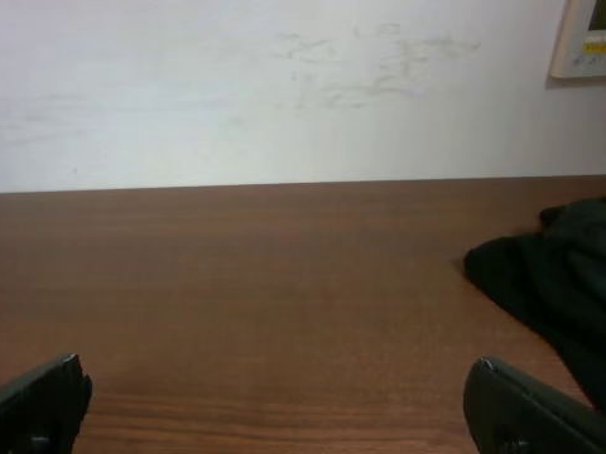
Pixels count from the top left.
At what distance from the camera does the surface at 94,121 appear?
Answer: Approximately 57.5 centimetres
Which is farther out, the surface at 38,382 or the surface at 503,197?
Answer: The surface at 503,197
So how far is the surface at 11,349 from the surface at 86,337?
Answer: Approximately 6.2 centimetres
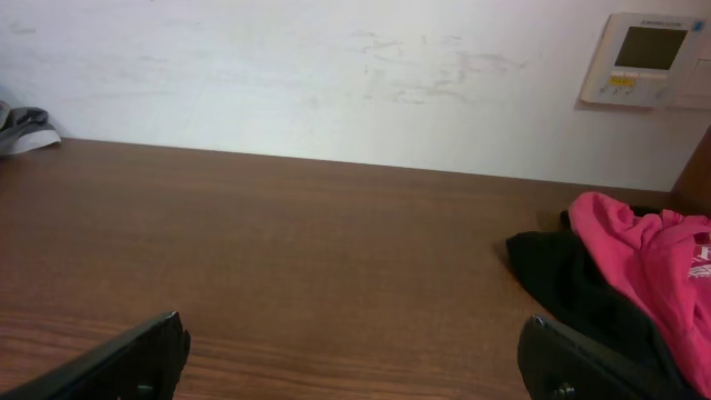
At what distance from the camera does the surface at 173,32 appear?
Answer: Approximately 54.6 centimetres
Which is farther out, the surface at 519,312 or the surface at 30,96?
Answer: The surface at 30,96
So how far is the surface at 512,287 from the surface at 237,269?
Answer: Approximately 28.7 centimetres
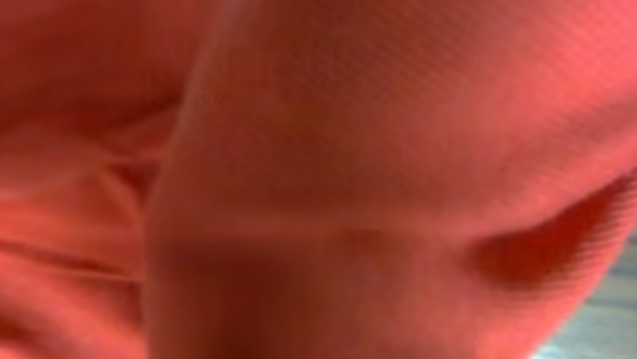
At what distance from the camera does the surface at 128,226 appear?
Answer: Approximately 14.9 centimetres
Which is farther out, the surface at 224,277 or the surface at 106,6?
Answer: The surface at 106,6
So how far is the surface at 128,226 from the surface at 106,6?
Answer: Approximately 5.1 centimetres
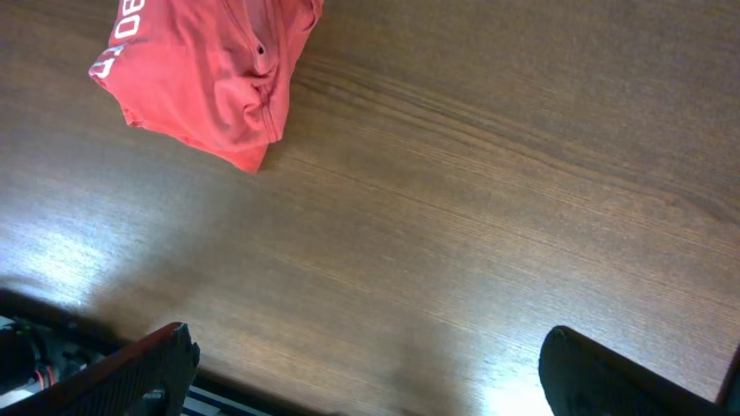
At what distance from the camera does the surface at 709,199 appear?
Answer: Approximately 34.7 centimetres
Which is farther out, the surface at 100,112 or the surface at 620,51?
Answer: The surface at 100,112
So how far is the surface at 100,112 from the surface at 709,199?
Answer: Approximately 62.3 centimetres
